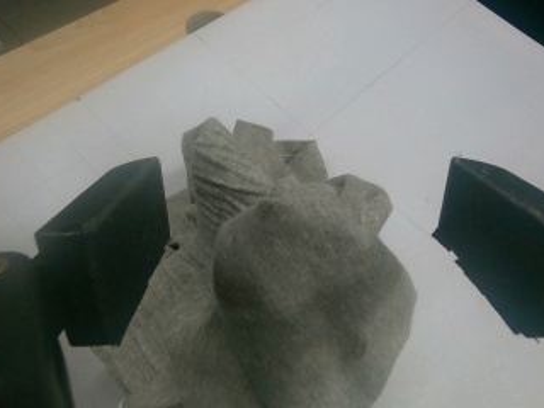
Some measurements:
[INFO] measured depth of the crumpled grey cloth @ (300, 288) (centimeters): 9.6
[INFO] point (203, 269) observed depth (centimeters): 18.9
[INFO] point (356, 116) to the crumpled grey cloth @ (300, 288) straight line (centimeters): 25.7
[INFO] point (87, 303) compared to point (522, 101), nearer: point (87, 303)
[INFO] 3D dist point (286, 85) to point (522, 101) (centimeters): 23.3
[INFO] point (510, 48) z distance from camera (centimeters): 37.8
